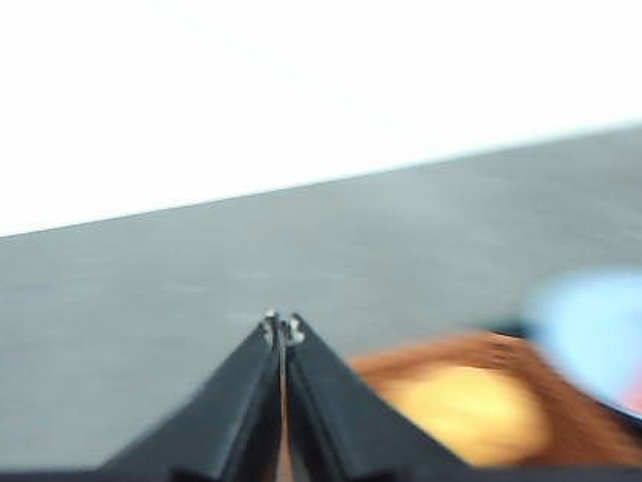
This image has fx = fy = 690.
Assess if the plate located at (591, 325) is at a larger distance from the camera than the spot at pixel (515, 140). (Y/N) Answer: N
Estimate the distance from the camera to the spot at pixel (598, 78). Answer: 97 cm
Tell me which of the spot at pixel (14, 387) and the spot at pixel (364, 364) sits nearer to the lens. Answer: the spot at pixel (364, 364)
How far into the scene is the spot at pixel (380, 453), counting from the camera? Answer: 8 cm
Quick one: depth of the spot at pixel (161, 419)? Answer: 53 cm
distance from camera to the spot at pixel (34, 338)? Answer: 62 cm
